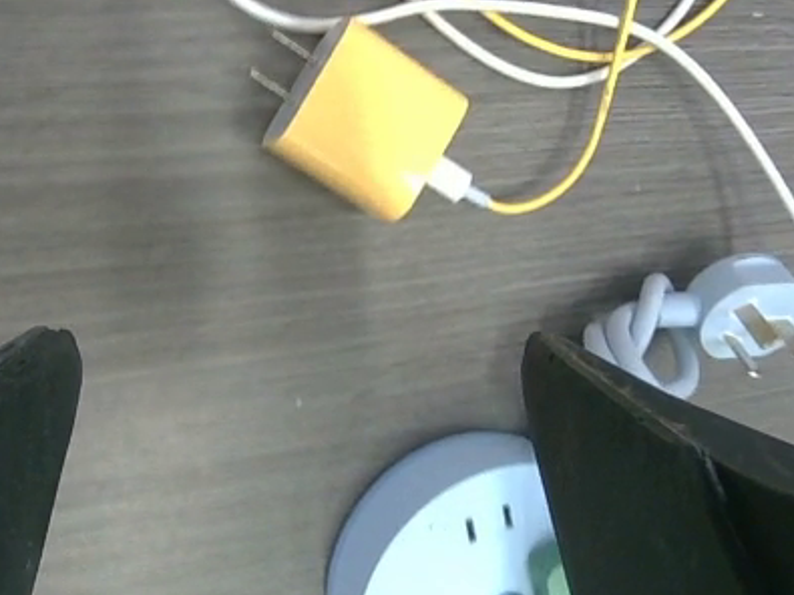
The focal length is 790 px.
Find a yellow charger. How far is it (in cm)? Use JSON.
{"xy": [366, 121], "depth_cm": 21.4}
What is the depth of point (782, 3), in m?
0.281
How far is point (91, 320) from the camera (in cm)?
22.6
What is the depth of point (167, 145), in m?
0.226
